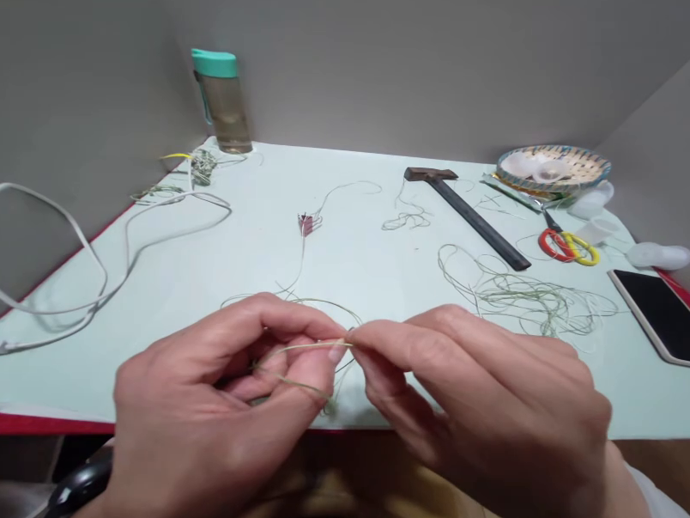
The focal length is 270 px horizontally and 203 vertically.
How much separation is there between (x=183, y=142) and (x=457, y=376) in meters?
0.631

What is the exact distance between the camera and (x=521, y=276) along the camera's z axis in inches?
14.09

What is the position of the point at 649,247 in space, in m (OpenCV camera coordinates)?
(0.459, -0.023, 0.393)

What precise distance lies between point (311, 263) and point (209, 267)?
0.382 ft

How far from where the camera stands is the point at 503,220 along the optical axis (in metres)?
0.456

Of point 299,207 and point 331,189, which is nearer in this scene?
point 299,207

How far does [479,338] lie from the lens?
85 mm

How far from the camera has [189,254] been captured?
32.9 cm

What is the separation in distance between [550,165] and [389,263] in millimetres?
478

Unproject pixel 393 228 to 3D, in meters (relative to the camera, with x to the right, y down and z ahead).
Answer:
(0.073, -0.060, 0.403)

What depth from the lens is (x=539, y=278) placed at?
1.182 ft

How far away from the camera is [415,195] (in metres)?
0.478

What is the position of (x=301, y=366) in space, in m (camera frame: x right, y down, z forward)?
(-0.017, 0.055, 0.104)

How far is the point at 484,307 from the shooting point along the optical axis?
31.0 cm

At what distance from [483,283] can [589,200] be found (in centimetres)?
35.4

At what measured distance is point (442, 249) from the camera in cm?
38.0

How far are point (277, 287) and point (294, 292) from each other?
0.021 m

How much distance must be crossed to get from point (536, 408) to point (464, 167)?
622mm

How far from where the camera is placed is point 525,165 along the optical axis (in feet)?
1.625
